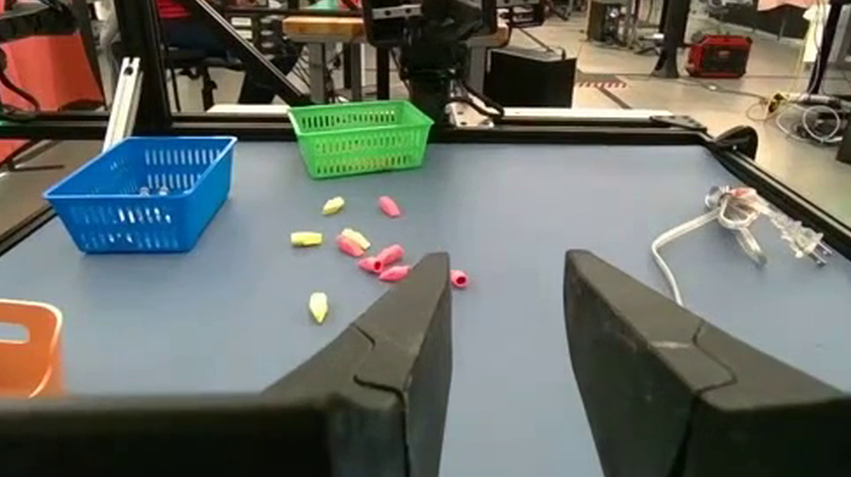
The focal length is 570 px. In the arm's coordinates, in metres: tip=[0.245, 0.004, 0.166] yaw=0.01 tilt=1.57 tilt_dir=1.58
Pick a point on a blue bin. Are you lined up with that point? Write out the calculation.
Blue bin: pixel (137, 202)
Spot straight below the gripper: below the picture
Gap right in the picture ~ -0.250 m
Gap up in the picture ~ 0.315 m
Picture right, in the arm's axes = (cos(yaw), sin(yaw)) = (cos(0.01), sin(0.01)) = (1.000, 0.010)
Picture up, in the arm's axes = (-sin(yaw), cos(yaw)) = (-0.010, 1.000)
Move = gap right * picture right + gap up * picture up = -0.250 * (1.000, 0.010) + 0.315 * (-0.010, 1.000) = (-0.253, 0.312) m
Target = tip + move = (0.245, 0.004) + (-0.253, 0.312) = (-0.008, 0.316) m
Length of the move = sqrt((-0.253)**2 + 0.312**2) = 0.402 m
Lined up (within 0.02 m)? 0.402 >= 0.02, so no
